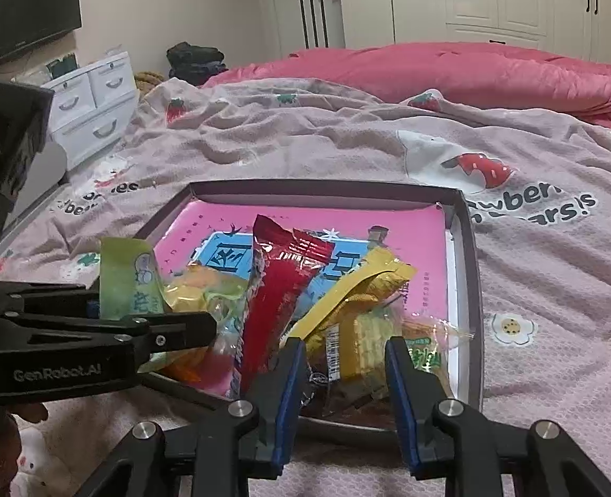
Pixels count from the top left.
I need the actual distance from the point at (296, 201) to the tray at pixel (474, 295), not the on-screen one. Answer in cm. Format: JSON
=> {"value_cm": 20.6}
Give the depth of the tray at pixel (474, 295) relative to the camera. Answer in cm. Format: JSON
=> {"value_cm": 18.3}
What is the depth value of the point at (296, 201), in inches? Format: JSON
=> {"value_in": 13.2}
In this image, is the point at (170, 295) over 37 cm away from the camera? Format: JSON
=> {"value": false}
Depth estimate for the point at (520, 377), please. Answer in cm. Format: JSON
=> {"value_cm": 14.8}
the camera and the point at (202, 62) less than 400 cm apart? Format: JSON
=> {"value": true}
